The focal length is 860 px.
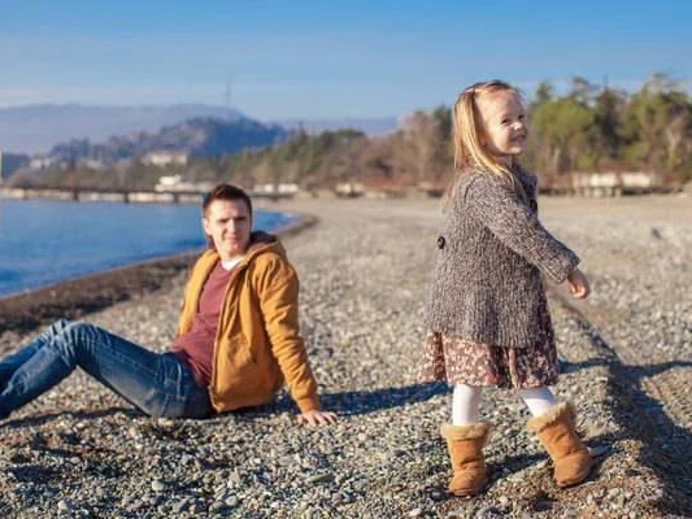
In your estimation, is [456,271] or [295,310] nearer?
[456,271]

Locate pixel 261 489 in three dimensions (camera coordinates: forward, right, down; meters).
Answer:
(4.07, -0.40, 1.10)

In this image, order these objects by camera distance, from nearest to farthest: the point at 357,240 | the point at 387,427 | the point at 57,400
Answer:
the point at 387,427 → the point at 57,400 → the point at 357,240

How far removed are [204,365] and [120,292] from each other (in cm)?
1193

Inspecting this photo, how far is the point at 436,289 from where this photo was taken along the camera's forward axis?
3.67m

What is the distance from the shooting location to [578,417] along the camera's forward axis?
4.61m

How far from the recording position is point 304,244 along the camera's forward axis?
28.5 metres

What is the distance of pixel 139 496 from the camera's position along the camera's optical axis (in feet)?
13.1

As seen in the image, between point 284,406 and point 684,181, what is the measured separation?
189 ft

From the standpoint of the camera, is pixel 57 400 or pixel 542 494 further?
pixel 57 400

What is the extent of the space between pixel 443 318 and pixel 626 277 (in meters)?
9.39

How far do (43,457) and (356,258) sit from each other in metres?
13.7

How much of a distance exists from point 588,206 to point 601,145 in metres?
31.6

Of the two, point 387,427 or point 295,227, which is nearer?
point 387,427

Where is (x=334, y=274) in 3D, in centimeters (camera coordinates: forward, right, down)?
(1455, -20, 25)

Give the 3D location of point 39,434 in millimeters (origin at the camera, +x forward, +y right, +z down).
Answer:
(4903, -1762, 1004)

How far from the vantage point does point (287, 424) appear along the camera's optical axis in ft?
17.0

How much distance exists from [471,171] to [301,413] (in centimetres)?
227

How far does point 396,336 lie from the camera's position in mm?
8046

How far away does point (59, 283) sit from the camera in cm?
1915

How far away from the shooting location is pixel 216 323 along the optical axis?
5.21 metres

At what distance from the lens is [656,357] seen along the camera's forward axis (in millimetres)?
6633

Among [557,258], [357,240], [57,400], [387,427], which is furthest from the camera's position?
[357,240]
